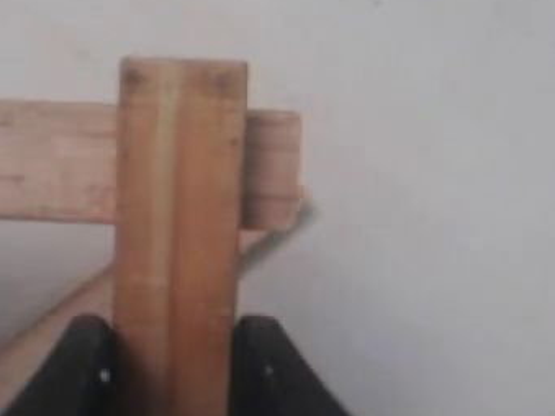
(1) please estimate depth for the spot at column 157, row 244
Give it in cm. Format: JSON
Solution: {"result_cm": 10}
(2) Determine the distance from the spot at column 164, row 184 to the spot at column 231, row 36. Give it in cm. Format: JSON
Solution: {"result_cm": 10}
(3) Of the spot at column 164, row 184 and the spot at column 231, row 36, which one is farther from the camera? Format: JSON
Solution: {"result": "spot at column 231, row 36"}
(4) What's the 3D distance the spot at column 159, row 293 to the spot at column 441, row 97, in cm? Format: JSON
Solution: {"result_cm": 13}
